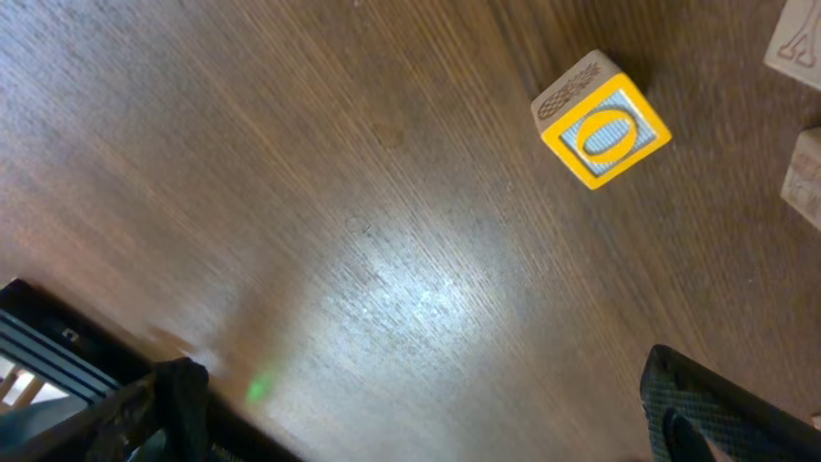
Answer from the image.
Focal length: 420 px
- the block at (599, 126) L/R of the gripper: Right
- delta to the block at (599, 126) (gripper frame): 61 mm to the right; 44 mm up; 64 mm forward
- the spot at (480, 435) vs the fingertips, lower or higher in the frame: Lower
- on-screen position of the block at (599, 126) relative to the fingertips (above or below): Above
